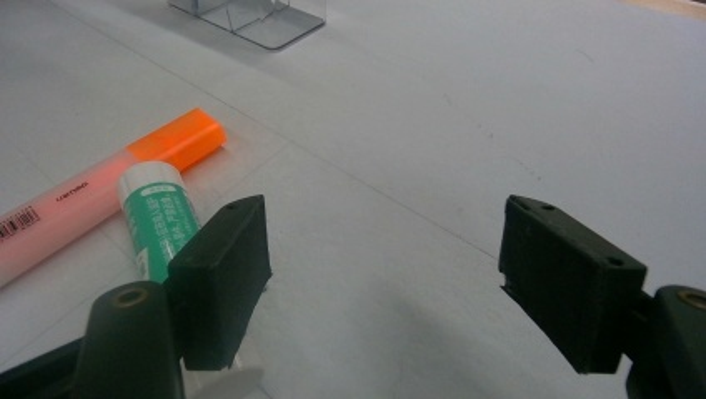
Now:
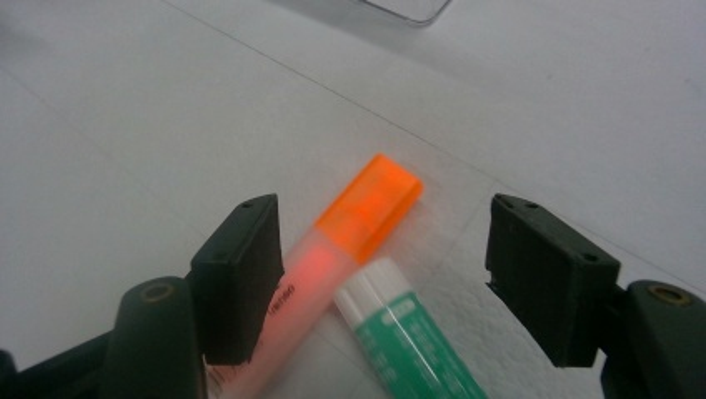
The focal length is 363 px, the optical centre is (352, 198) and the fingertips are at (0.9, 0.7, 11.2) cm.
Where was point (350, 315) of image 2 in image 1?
[121, 195]
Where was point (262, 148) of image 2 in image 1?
[113, 108]
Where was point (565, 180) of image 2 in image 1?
[343, 144]
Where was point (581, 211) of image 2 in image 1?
[350, 163]
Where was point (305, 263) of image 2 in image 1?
[105, 169]
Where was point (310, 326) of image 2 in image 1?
[95, 223]
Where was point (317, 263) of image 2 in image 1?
[114, 169]
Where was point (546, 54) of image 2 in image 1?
[356, 74]
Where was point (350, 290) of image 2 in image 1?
[126, 176]
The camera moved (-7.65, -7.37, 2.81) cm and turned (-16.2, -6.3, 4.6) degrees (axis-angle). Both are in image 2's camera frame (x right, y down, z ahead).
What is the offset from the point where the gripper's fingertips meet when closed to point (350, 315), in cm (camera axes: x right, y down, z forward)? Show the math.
In image 1: (121, 195)
Lens distortion: small
Without the rotation = (121, 195) rotated by (16.2, 6.3, -4.6) degrees = (163, 110)
Parallax in y = 110 − 315 = -205 px
Pixels from centre = 110 − 198 = -88 px
Depth = (focal length × move down − pixels from centre × move ahead) / parallax = (363 × (-7.37) − (-88) × 2.81) / (-205) = (-2675.31 − (-247.28)) / (-205) = -2428.03 / (-205) = 11.8 cm
Right of the camera = (x − centre x) × depth / focal length = (350 − 352) × 11.8 / 363 = -0.1 cm
Down from the camera = (y − centre y) × depth / focal length = (315 − 198) × 11.8 / 363 = 3.8 cm
From the fingertips = (right, down, depth) − fingertips = (-0.1, 3.8, 11.8) − (0.9, 0.7, 11.2) = (-1.0, 3.1, 0.6) cm
Is that point where the fingertips would close? no
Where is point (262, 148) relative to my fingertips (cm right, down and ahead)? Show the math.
In image 1: (113, 108)
Lens distortion: small
Without the rotation = (113, 108) rotated by (16.2, 6.3, -4.6) degrees = (134, 18)
Parallax in y = 18 − 148 = -130 px
Pixels from centre = 18 − 198 = -180 px
Depth = (focal length × move down − pixels from centre × move ahead) / parallax = (363 × (-7.37) − (-180) × 2.81) / (-130) = (-2675.31 − (-505.8)) / (-130) = -2169.51 / (-130) = 16.7 cm
Right of the camera = (x − centre x) × depth / focal length = (262 − 352) × 16.7 / 363 = -4.1 cm
Down from the camera = (y − centre y) × depth / focal length = (148 − 198) × 16.7 / 363 = -2.3 cm
From the fingertips = (right, down, depth) − fingertips = (-4.1, -2.3, 16.7) − (0.9, 0.7, 11.2) = (-5.0, -3.0, 5.5) cm
Is that point where the fingertips would close? no
